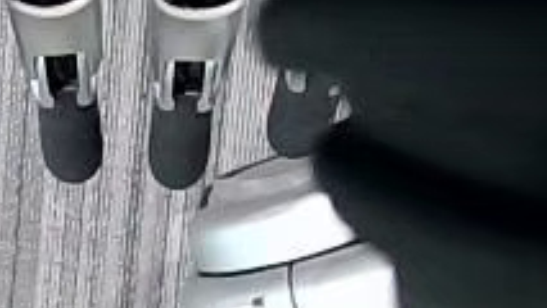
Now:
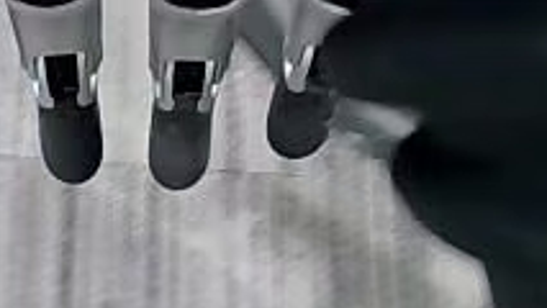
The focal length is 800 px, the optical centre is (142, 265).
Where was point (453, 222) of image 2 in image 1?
on the gripper
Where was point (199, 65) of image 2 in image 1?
on the gripper
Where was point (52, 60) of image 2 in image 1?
on the gripper
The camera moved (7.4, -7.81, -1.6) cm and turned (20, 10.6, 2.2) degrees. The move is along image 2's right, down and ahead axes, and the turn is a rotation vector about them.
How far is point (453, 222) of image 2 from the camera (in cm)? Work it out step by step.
Match in image 1: it moves with the camera, so can't triangulate
Estimated depth: about 8.2 cm
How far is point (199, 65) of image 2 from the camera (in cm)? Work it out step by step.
Match in image 1: it moves with the camera, so can't triangulate
Estimated depth: about 15.4 cm
